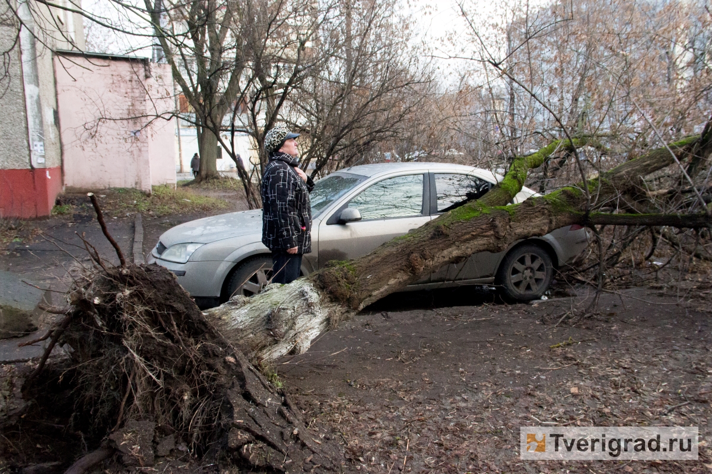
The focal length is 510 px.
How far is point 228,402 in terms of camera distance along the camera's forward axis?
273 centimetres

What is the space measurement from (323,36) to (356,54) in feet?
1.90

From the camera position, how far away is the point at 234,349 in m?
2.97

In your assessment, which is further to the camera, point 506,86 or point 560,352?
point 506,86

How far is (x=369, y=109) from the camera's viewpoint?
333 inches

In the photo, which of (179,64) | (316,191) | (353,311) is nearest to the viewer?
(353,311)

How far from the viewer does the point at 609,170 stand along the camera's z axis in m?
5.35

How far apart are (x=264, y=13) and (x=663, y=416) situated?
6.61 meters

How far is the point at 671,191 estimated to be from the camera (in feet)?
17.1

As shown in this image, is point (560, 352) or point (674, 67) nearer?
point (560, 352)

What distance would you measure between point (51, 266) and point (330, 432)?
5.81 metres

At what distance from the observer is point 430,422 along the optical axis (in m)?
3.15

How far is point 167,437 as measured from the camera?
267cm

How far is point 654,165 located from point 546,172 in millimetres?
1476

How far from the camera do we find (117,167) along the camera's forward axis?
12406mm

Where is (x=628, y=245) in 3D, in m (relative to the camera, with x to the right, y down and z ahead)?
(2.98, 0.09, 5.58)

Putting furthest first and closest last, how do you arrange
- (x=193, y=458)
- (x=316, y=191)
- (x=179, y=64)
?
(x=179, y=64), (x=316, y=191), (x=193, y=458)

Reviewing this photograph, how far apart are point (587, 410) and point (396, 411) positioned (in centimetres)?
122

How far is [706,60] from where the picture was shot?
19.6 feet

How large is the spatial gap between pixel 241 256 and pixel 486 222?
234cm

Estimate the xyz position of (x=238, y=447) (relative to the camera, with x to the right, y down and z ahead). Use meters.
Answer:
(-0.58, 1.05, 2.52)

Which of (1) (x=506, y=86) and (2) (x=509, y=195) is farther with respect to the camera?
(1) (x=506, y=86)

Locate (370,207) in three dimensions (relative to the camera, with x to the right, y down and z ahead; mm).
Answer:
(157, -317, 5488)
